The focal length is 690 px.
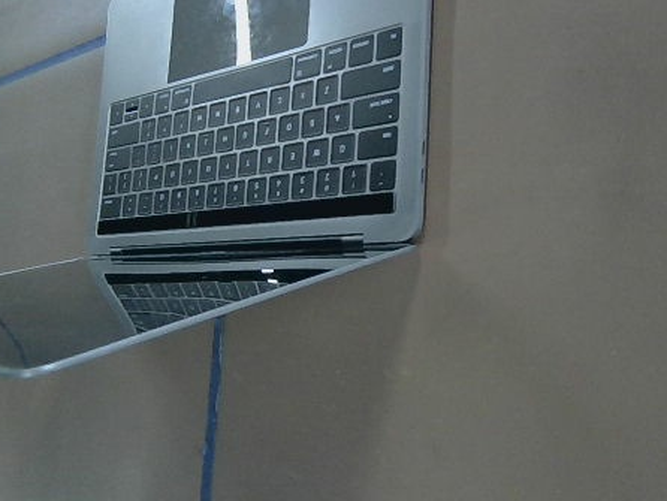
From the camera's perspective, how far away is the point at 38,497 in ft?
1.827

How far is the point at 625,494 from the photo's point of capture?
0.925 feet

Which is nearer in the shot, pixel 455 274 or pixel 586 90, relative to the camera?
pixel 586 90

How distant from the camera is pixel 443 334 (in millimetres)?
345

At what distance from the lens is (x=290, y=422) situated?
1.313 ft

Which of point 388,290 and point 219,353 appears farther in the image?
point 219,353

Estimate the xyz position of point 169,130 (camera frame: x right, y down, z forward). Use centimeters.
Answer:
(-11.8, -8.7, 49.9)

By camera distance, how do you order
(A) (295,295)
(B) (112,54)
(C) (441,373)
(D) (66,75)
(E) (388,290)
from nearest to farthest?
(C) (441,373) < (E) (388,290) < (A) (295,295) < (B) (112,54) < (D) (66,75)

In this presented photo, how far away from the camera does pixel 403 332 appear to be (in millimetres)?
359

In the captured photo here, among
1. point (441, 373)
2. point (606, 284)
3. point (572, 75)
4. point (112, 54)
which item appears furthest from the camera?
point (112, 54)

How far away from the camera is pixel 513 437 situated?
0.315m

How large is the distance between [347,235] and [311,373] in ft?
0.268

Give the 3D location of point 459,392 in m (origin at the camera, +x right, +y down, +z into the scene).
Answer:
(0.061, 0.068, 0.335)

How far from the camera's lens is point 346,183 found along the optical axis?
1.269ft

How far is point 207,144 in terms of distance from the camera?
469 mm

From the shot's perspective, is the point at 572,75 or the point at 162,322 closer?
the point at 162,322

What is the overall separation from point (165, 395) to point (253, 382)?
0.085 meters

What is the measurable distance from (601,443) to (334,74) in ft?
0.800

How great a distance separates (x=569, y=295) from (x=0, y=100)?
2.020 ft

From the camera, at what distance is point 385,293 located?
1.212 ft

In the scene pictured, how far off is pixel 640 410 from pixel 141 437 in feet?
1.099

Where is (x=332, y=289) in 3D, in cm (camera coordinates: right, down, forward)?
(0.0, 2.2, 39.3)
